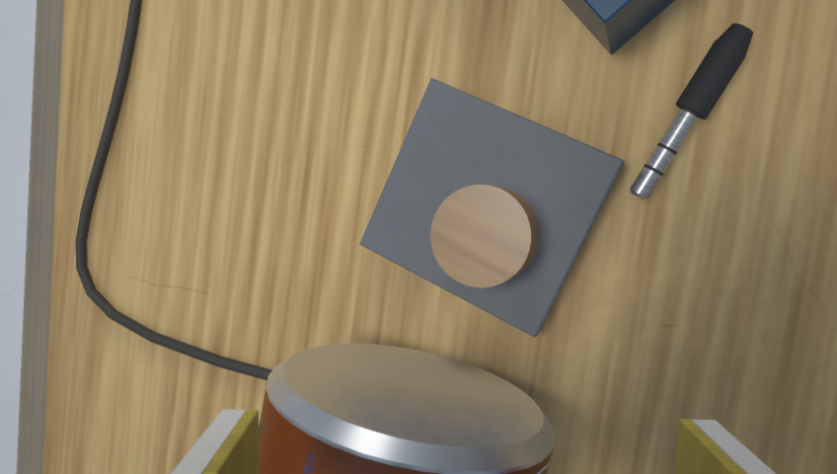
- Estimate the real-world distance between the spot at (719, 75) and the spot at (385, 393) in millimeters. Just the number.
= 134
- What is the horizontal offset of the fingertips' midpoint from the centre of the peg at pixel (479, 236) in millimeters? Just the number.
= 43
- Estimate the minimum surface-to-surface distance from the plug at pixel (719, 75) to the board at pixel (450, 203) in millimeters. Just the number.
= 5
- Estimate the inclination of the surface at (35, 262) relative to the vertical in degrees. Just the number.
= 0
